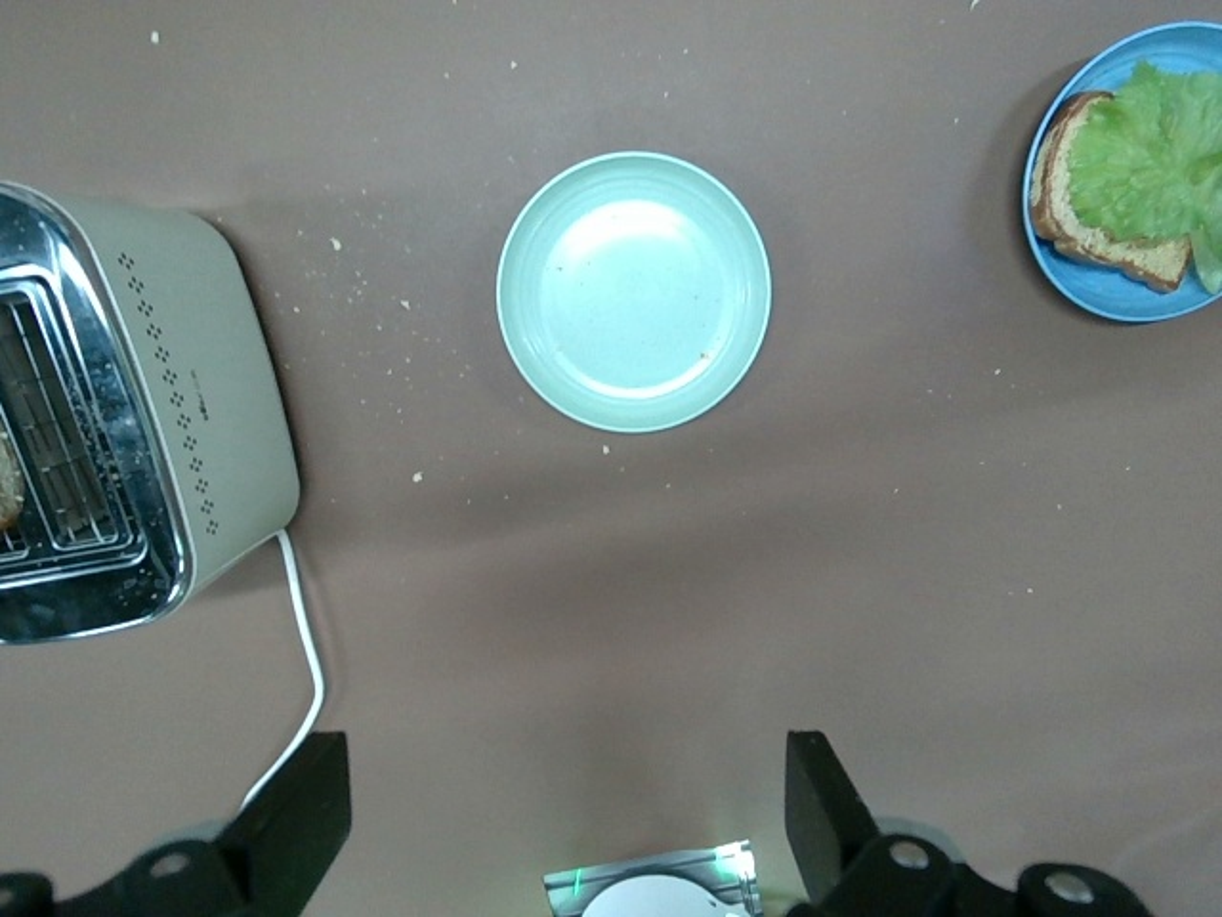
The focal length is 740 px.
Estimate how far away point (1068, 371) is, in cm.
57.4
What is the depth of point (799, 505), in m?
0.597
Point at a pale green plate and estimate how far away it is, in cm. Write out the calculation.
Pixel: (636, 293)
Endpoints: (633, 151), (633, 432)
Size in pixels = 432 - 151 = 281 px
Physical size ~ 20.0 cm
Depth = focal length * physical size / size in pixels = 740 * 20.0 / 281 = 52.7 cm
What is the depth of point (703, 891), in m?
0.677
